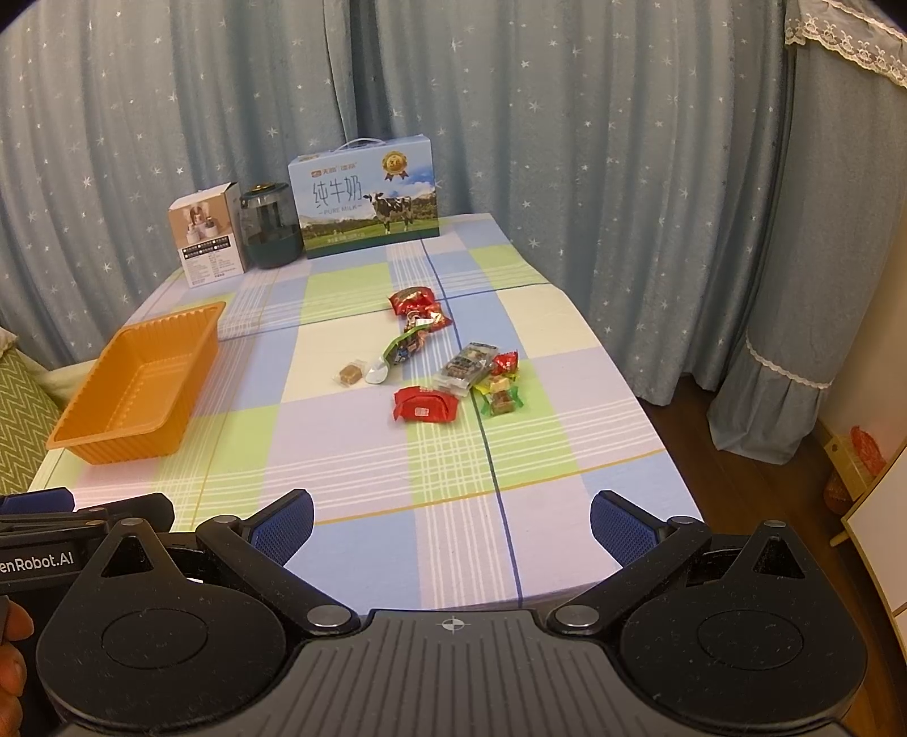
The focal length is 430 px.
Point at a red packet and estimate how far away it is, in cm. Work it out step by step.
Pixel: (426, 405)
Edge pixels: (393, 402), (458, 406)
Apparent size = √((458 − 393)² + (406 − 402)²) = 65 px
Real size ≈ 6.6 cm
Depth = focal length × real size / apparent size = 430 × 6.6 / 65 = 43.7 cm
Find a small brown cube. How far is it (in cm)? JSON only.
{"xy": [350, 375], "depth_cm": 48.1}
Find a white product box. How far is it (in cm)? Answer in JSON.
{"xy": [206, 236], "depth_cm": 70.8}
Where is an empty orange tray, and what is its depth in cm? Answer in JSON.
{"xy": [138, 386], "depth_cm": 51.4}
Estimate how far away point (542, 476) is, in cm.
36.4
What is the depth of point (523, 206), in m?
1.001
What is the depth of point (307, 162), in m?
0.676
